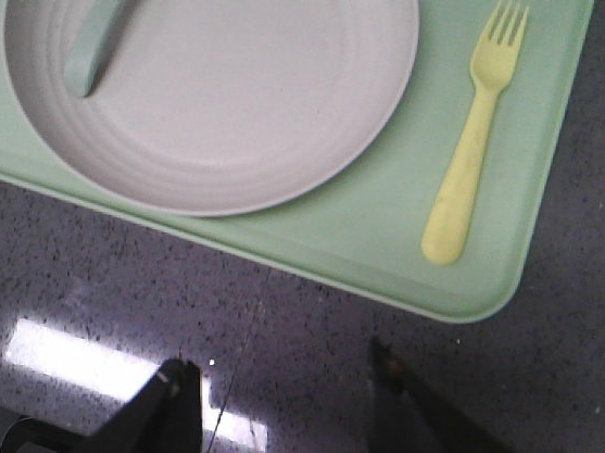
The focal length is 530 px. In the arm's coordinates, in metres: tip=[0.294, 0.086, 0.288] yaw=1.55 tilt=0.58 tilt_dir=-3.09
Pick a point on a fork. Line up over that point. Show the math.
Fork: pixel (496, 51)
Going straight down, the gripper lands at: (298, 378)
Offset right in the picture ≈ 0.119 m
Offset up in the picture ≈ 0.181 m
Picture right, in the arm's axes = (cos(yaw), sin(yaw)) = (cos(1.55), sin(1.55)) = (0.021, 1.000)
Picture up, in the arm's axes = (-sin(yaw), cos(yaw)) = (-1.000, 0.021)
Move = offset right × picture right + offset up × picture up = 0.119 × (0.021, 1.000) + 0.181 × (-1.000, 0.021) = (-0.179, 0.123) m
Target = tip + move = (0.294, 0.086) + (-0.179, 0.123) = (0.115, 0.209) m
Distance to move = √((-0.179)² + 0.123²) = 0.217 m
Lined up already (within 0.02 m)? 0.217 ≥ 0.02, so no
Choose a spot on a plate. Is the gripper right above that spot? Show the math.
Plate: pixel (228, 105)
Going straight down, the gripper lands at: (298, 378)
Offset right in the picture ≈ -0.035 m
Offset up in the picture ≈ 0.155 m
Picture right, in the arm's axes = (cos(yaw), sin(yaw)) = (cos(1.55), sin(1.55)) = (0.021, 1.000)
Picture up, in the arm's axes = (-sin(yaw), cos(yaw)) = (-1.000, 0.021)
Move = offset right × picture right + offset up × picture up = -0.035 × (0.021, 1.000) + 0.155 × (-1.000, 0.021) = (-0.156, -0.032) m
Target = tip + move = (0.294, 0.086) + (-0.156, -0.032) = (0.138, 0.054) m
Distance to move = √((-0.156)² + (-0.032)²) = 0.159 m
Lined up (within 0.02 m)? 0.159 ≥ 0.02, so no
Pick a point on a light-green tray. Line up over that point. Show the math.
Light-green tray: pixel (350, 236)
Going straight down, the gripper lands at: (298, 378)
Offset right in the picture ≈ 0.031 m
Offset up in the picture ≈ 0.077 m
Picture right, in the arm's axes = (cos(yaw), sin(yaw)) = (cos(1.55), sin(1.55)) = (0.021, 1.000)
Picture up, in the arm's axes = (-sin(yaw), cos(yaw)) = (-1.000, 0.021)
Move = offset right × picture right + offset up × picture up = 0.031 × (0.021, 1.000) + 0.077 × (-1.000, 0.021) = (-0.076, 0.033) m
Target = tip + move = (0.294, 0.086) + (-0.076, 0.033) = (0.218, 0.119) m
Distance to move = √((-0.076)² + 0.033²) = 0.083 m
Lined up already (within 0.02 m)? 0.083 ≥ 0.02, so no
